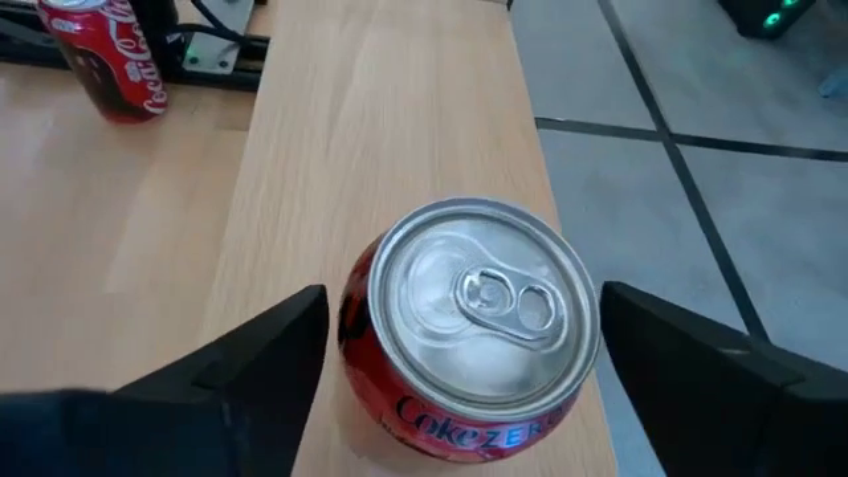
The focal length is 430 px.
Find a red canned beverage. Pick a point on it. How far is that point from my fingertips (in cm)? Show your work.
Where the fingertips would meet: at (464, 312), depth ~ 10.9 cm
Red canned beverage: at (93, 25), depth ~ 33.9 cm
Forward = object depth - fingertip depth = 33.9 - 10.9 = 23.0 cm
Right of the fingertips ~ -27.3 cm
Down from the fingertips ~ -18.8 cm
Straight-line distance = sqrt(forward**2 + right**2 + down**2) = sqrt(23.0**2 + (-27.3)**2 + (-18.8)**2) = 40.3 cm
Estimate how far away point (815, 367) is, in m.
0.06
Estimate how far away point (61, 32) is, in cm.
34.0
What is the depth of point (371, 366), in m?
0.10
